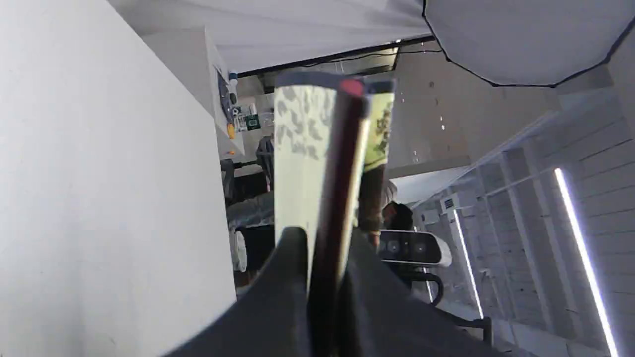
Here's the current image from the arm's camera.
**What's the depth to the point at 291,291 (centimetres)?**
Around 8.3 cm.

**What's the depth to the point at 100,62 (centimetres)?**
Around 41.5 cm.

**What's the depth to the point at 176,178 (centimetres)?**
Around 56.9 cm.

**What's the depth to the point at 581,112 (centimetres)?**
Around 367.1 cm.

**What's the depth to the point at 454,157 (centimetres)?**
Around 540.2 cm.

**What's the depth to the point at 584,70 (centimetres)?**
Around 194.1 cm.

